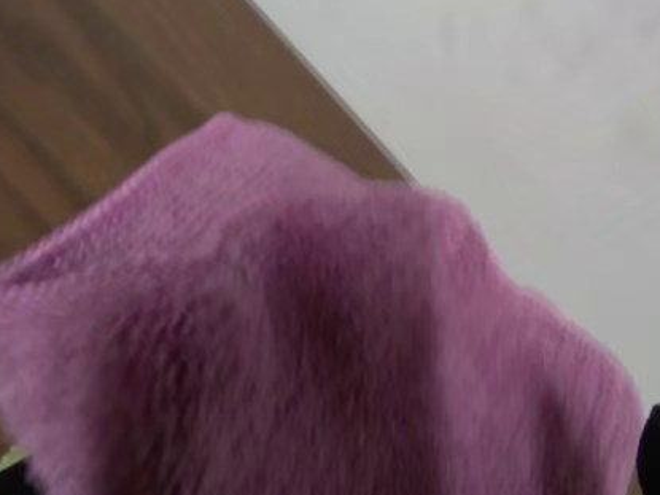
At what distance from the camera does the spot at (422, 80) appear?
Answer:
0.260 m
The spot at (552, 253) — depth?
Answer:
0.262 m
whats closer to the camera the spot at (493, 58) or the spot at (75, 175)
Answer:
The spot at (75, 175)
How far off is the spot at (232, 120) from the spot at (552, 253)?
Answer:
0.172 m
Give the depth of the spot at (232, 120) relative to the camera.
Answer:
0.229 m
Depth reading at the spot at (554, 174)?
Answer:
0.248 m
